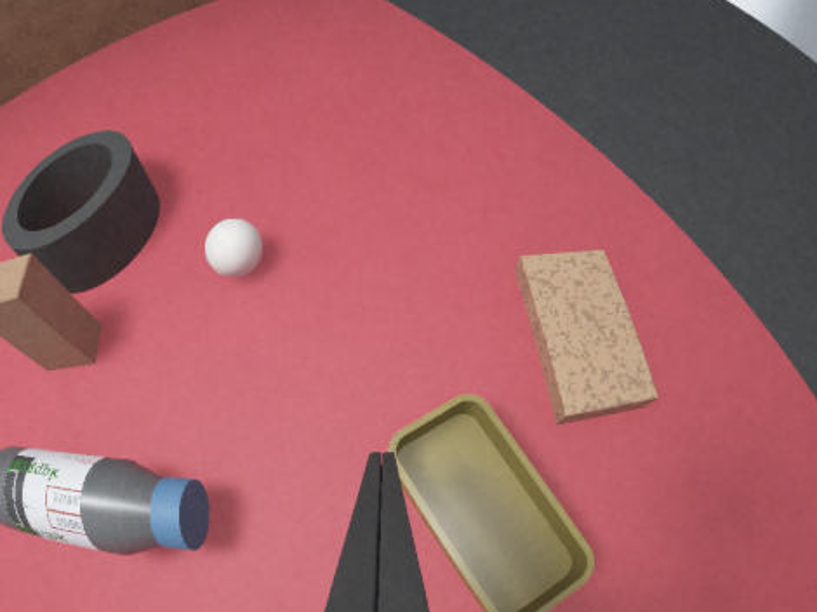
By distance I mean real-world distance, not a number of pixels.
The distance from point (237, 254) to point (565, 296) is 17 cm.
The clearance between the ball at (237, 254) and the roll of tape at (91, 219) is 6 cm.
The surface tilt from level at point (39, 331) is 90 deg.
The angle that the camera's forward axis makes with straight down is 31 deg.
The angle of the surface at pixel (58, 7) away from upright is 0 deg.
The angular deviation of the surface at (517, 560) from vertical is 90 deg.
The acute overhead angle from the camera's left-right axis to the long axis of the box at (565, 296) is 83 deg.
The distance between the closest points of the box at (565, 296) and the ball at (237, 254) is 14 cm.
